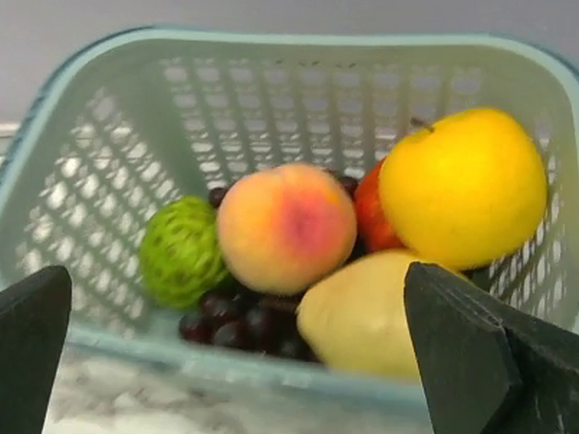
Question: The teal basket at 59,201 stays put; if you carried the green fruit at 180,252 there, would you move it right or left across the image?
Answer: left

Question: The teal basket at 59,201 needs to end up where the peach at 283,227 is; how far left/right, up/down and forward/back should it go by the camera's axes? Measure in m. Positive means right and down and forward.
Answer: [+0.130, +0.014, -0.025]

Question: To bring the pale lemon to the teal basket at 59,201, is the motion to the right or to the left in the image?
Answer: left

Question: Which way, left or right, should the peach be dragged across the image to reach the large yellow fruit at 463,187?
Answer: right

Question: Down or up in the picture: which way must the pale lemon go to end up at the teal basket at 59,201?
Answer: up

